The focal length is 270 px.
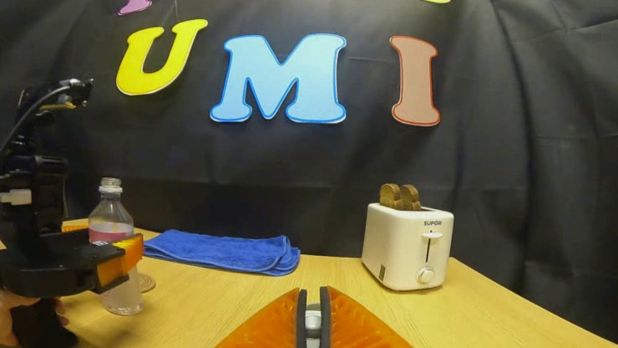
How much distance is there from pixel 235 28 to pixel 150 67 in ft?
0.96

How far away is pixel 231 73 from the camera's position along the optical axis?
2.127ft

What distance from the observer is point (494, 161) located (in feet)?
1.93

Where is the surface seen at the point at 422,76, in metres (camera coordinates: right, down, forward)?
(0.324, -0.314, 0.657)

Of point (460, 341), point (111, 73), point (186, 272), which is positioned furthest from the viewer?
point (111, 73)

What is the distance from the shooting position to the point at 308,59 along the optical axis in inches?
25.82

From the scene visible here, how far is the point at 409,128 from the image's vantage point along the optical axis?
0.65 m

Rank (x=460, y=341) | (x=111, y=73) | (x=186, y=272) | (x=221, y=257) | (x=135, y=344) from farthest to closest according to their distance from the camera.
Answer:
(x=111, y=73) → (x=221, y=257) → (x=186, y=272) → (x=460, y=341) → (x=135, y=344)

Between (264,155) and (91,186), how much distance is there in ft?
1.88

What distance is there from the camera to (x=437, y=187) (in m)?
0.64

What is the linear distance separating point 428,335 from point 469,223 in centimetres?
46.2

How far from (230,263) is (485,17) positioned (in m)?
1.13

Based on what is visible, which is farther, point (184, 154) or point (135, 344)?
point (184, 154)

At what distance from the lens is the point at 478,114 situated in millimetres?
628

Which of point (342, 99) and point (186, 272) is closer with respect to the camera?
point (186, 272)

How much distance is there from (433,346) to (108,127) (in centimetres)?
95.4

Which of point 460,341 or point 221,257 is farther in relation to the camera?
point 221,257

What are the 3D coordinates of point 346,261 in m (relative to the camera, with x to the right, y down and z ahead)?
(0.088, 0.235, 0.594)

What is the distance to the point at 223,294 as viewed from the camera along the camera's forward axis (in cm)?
36.3

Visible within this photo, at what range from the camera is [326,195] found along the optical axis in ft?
2.10

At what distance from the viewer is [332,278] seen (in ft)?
1.59

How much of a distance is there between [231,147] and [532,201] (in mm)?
786

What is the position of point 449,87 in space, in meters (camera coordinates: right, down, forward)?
(0.408, -0.285, 0.655)
